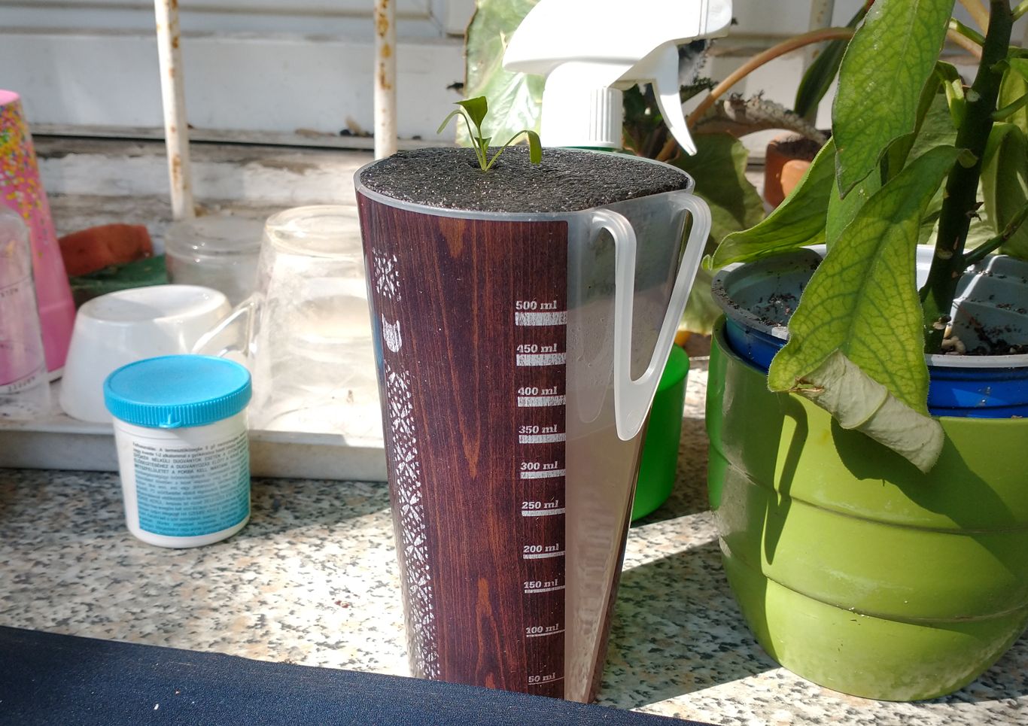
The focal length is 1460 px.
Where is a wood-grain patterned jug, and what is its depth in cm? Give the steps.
Pixel: (520, 417)
Opposite edges: (496, 685), (541, 175)
Apparent size = √((541 - 496)² + (685 - 175)²) = 512 px
Real size ≈ 17.2 cm
Distance from the camera = focal length · real size / apparent size = 1460 · 17.2 / 512 = 49.0 cm
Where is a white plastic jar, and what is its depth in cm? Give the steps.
Pixel: (182, 448)
Opposite edges: (171, 356), (193, 546)
Apparent size = √((193 - 171)² + (546 - 356)²) = 191 px
Real size ≈ 7.9 cm
Distance from the camera = focal length · real size / apparent size = 1460 · 7.9 / 191 = 60.4 cm
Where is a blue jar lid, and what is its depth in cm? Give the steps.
Pixel: (177, 391)
Opposite edges: (104, 396), (249, 387)
Apparent size = √((249 - 104)² + (396 - 387)²) = 145 px
Real size ≈ 6.0 cm
Distance from the camera = focal length · real size / apparent size = 1460 · 6.0 / 145 = 60.4 cm
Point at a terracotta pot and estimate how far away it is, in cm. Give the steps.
Pixel: (786, 165)
Opposite edges: (767, 202), (802, 136)
Apparent size = √((802 - 767)² + (202 - 136)²) = 75 px
Real size ≈ 3.9 cm
Distance from the camera = focal length · real size / apparent size = 1460 · 3.9 / 75 = 75.9 cm
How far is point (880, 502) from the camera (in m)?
0.505
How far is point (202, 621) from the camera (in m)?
0.574
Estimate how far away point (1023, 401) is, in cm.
49.7
